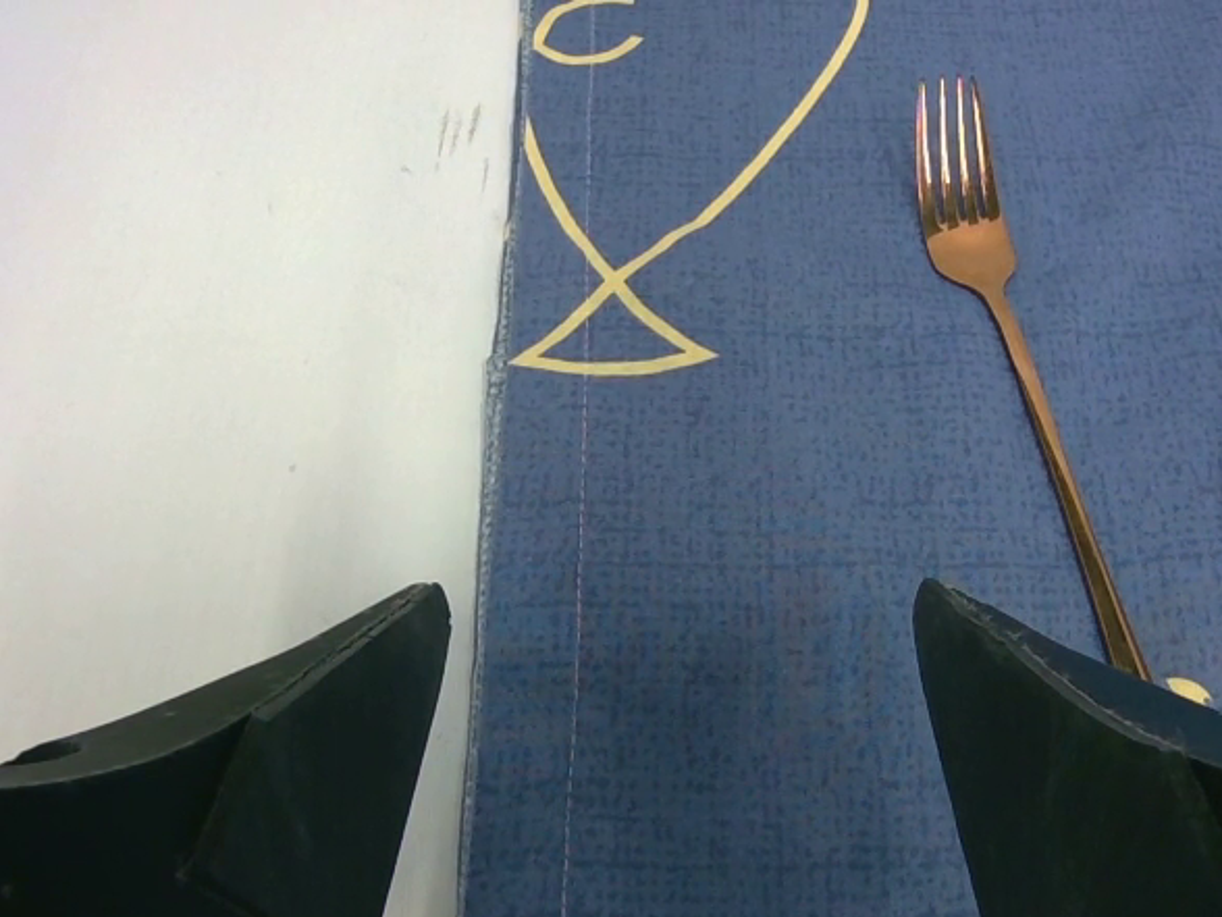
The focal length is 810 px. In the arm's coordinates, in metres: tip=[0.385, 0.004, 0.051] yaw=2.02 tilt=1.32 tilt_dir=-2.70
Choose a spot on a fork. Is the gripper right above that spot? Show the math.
Fork: at (1025, 354)
Going straight down, the gripper lands at: (672, 650)
Error right in the picture ≈ 0.091 m
Error up in the picture ≈ 0.077 m
Picture right, in the arm's axes = (cos(yaw), sin(yaw)) = (cos(2.02), sin(2.02)) = (-0.434, 0.901)
Picture up, in the arm's axes = (-sin(yaw), cos(yaw)) = (-0.901, -0.434)
Move = error right · picture right + error up · picture up = 0.091 · (-0.434, 0.901) + 0.077 · (-0.901, -0.434) = (-0.109, 0.049) m
Goal = tip + move = (0.385, 0.004) + (-0.109, 0.049) = (0.276, 0.053) m
Length of the move = √((-0.109)² + 0.049²) = 0.120 m
Lined up (within 0.02 m)? 0.120 ≥ 0.02, so no
